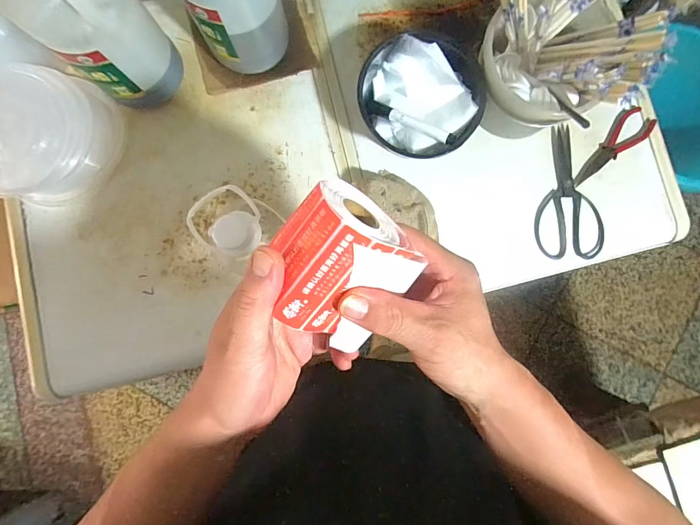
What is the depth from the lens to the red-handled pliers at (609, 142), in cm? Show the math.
Opposite edges: (573, 179), (656, 121)
Physical size across the line of sight ≈ 15.7 cm
Size in the image = √((656 − 573)² + (179 − 121)²) = 101 px
Focal length ≈ 390 px
Distance from the camera = focal length × physical size / size in the image = 390 × 15.7 / 101 = 60.6 cm
